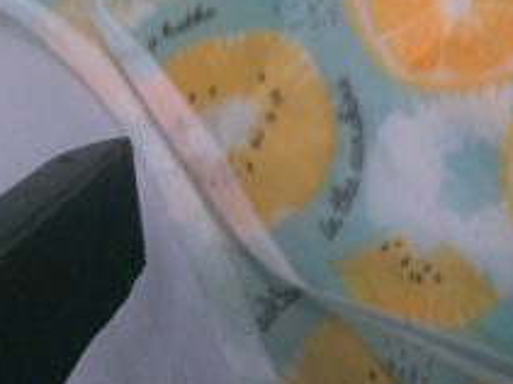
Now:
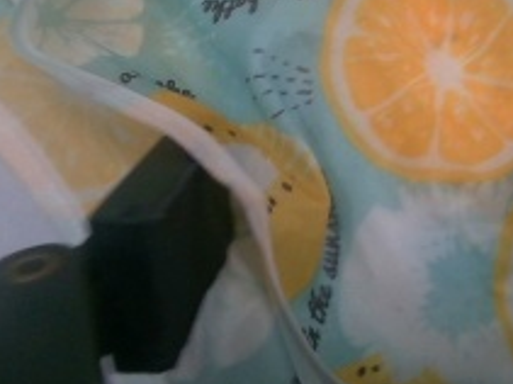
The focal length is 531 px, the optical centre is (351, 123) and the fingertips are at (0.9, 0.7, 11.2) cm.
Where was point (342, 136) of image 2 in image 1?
[363, 53]
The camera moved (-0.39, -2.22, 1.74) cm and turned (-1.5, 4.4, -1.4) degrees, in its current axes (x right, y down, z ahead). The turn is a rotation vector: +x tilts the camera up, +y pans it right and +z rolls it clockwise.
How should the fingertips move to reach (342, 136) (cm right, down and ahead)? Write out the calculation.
Same point in image 1: (363, 53)
Lens distortion: small
Corrected for the turn = (363, 53) rotated by (1.5, -4.4, 1.4) degrees = (324, 39)
Parallax in y = 39 − 136 = -97 px
Pixels from centre = 39 − 123 = -84 px
Depth = (focal length × move down − pixels from centre × move ahead) ÷ parallax = (531 × (-2.22) − (-84) × 1.74) ÷ (-97) = (-1178.82 − (-146.16)) ÷ (-97) = -1032.66 ÷ (-97) = 10.6 cm
Right of the camera = (x − centre x) × depth ÷ focal length = (342 − 351) × 10.6 ÷ 531 = -0.2 cm
Down from the camera = (y − centre y) × depth ÷ focal length = (136 − 123) × 10.6 ÷ 531 = 0.3 cm
Offset = (right, down, depth) − fingertips = (-0.2, 0.3, 10.6) − (0.9, 0.7, 11.2) = (-1.1, -0.4, -0.6) cm
Between the fingers? yes
